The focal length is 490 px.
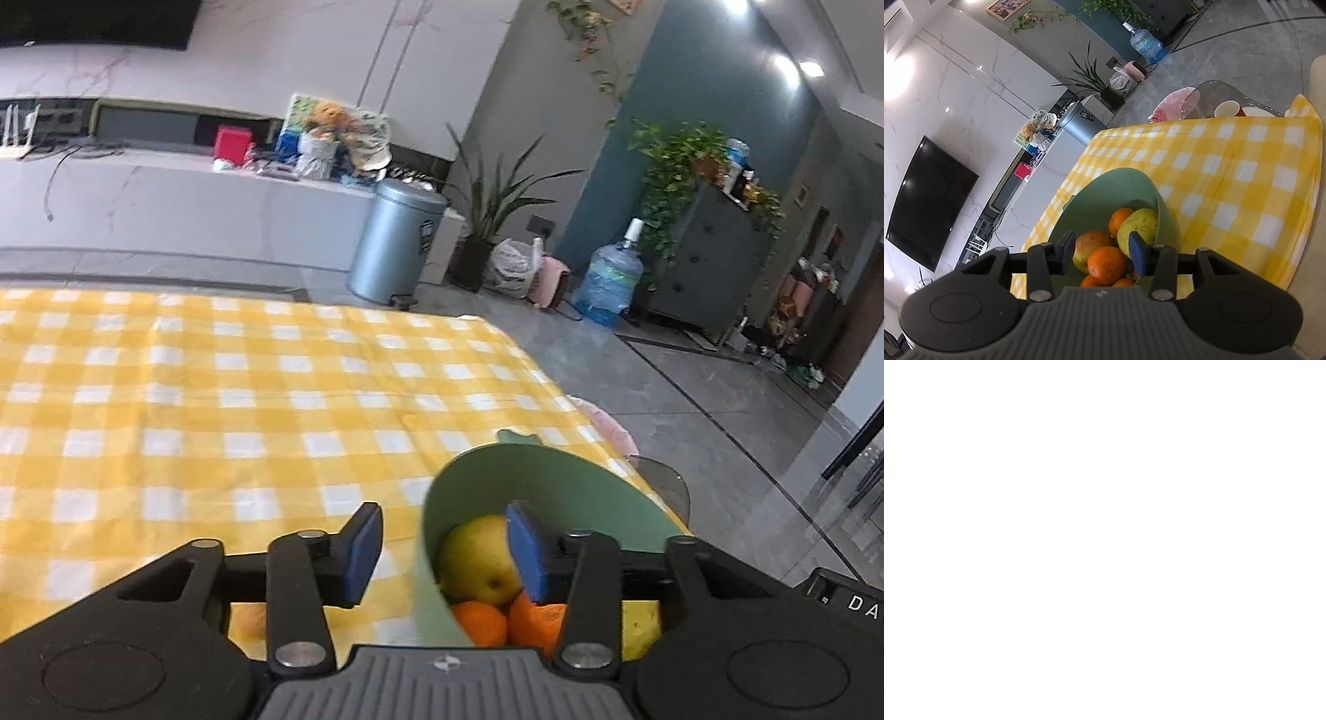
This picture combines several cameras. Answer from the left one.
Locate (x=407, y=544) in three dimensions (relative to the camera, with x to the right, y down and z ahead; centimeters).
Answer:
(-2.2, 12.1, 30.6)

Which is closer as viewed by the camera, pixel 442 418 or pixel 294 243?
pixel 442 418

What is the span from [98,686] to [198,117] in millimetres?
1899

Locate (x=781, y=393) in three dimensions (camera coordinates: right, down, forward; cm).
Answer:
(253.5, 19.8, 299.8)

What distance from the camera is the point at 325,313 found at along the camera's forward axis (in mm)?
550

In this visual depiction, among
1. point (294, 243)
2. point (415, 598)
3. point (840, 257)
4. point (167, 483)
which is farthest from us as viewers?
point (840, 257)

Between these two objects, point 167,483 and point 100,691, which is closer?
point 100,691

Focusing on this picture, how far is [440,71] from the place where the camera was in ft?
5.67

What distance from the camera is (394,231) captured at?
154.3 cm

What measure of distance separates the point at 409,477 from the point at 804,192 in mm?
4421

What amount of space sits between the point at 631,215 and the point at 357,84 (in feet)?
5.47

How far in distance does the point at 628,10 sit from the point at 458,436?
245.0 cm

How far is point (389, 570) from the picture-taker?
0.926 ft

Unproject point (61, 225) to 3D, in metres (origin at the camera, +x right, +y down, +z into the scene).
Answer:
(-1.225, -0.462, 1.179)

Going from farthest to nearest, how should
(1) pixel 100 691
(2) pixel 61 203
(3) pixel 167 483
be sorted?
(2) pixel 61 203 > (3) pixel 167 483 > (1) pixel 100 691

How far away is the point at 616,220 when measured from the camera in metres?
2.51

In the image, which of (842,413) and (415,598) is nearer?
(415,598)

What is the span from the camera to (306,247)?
165.1cm

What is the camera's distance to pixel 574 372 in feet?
5.85

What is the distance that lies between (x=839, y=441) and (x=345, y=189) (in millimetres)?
3565

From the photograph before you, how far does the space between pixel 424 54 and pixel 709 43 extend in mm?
1768

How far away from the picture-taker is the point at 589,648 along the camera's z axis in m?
0.06

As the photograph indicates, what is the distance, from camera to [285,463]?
1.088ft
